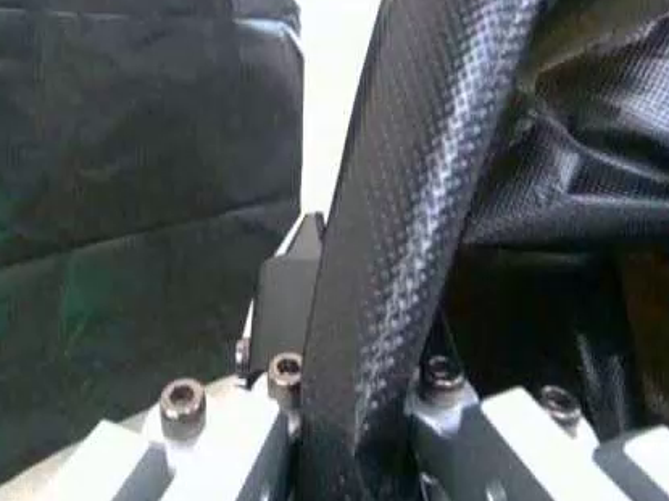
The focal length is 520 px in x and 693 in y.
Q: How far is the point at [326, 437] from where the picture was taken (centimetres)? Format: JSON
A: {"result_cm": 9.0}
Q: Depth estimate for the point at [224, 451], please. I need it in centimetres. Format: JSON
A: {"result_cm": 7.7}
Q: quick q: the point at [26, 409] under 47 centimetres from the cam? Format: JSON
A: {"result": true}
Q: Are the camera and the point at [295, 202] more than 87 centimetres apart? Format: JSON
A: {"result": false}
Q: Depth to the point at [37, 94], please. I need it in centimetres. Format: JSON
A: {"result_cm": 29.6}
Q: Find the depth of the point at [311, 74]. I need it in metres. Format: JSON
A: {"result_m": 0.468}
